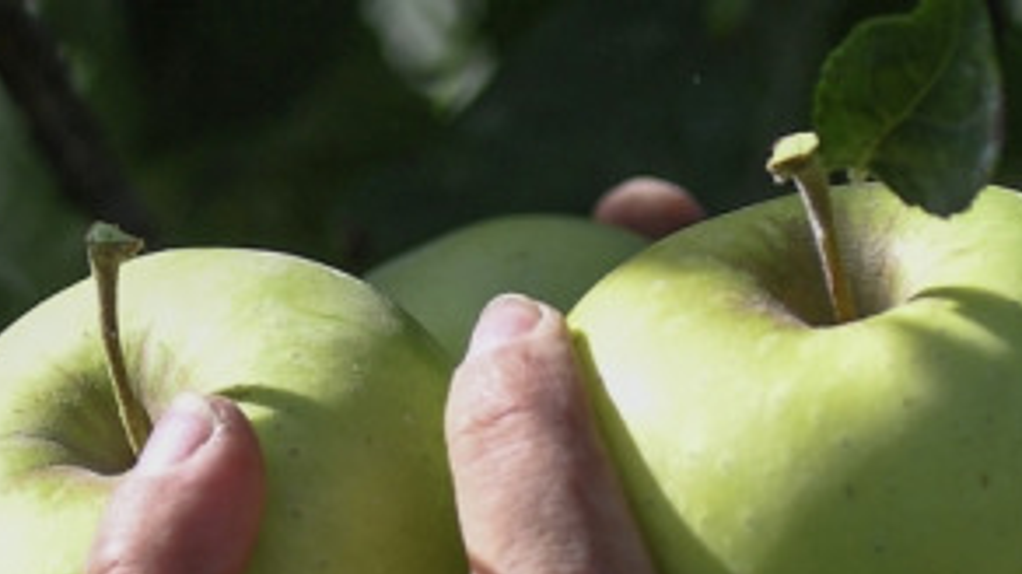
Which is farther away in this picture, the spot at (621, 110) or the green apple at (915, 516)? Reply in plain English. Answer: The more distant is the spot at (621, 110).
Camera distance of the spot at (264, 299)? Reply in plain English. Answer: Roughly 0.504m.
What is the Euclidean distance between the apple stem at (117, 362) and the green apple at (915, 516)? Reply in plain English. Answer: Looks like 0.089m.
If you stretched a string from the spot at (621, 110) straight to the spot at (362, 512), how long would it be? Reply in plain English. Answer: The distance is about 0.225m.
